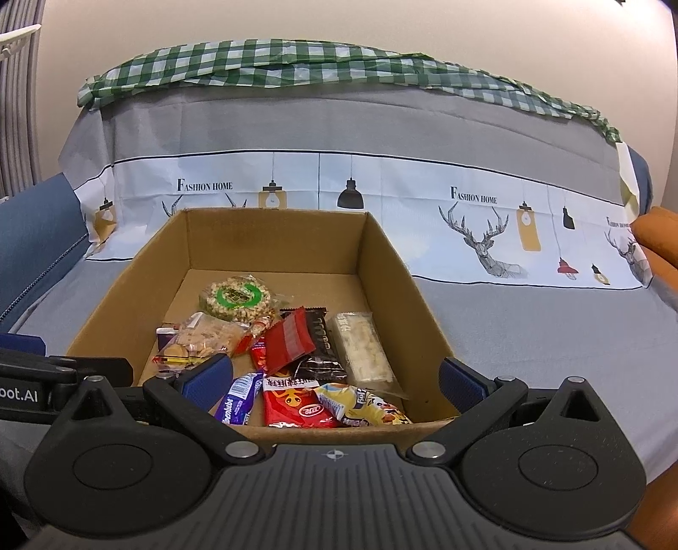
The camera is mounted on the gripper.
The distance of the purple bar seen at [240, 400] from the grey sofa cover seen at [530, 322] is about 0.47m.
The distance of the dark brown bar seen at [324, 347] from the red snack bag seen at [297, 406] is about 0.07m.
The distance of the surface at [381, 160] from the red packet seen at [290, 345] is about 0.50m.
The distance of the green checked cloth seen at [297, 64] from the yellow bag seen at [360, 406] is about 0.67m.
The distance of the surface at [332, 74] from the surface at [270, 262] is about 0.44m.
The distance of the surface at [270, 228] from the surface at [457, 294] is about 0.33m.
